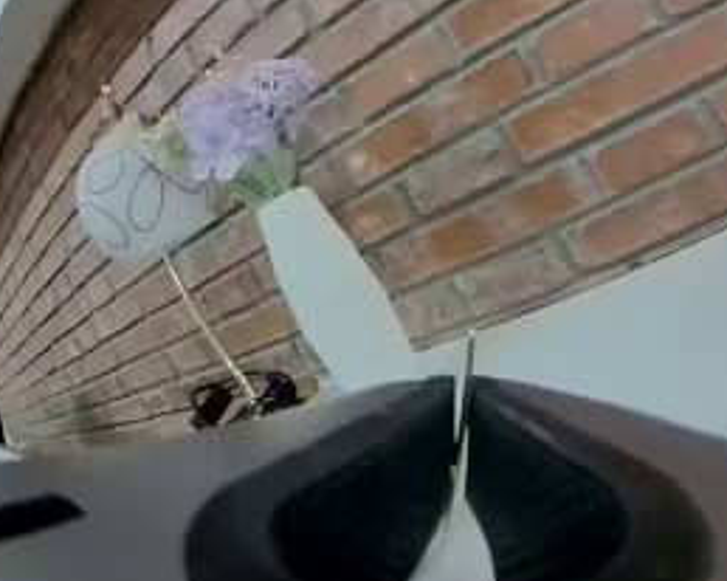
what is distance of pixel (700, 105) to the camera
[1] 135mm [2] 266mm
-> [2]
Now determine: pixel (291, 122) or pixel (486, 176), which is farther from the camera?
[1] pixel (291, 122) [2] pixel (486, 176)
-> [2]
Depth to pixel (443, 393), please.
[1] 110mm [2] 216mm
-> [1]
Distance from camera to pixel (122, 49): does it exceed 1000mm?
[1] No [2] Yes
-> [1]
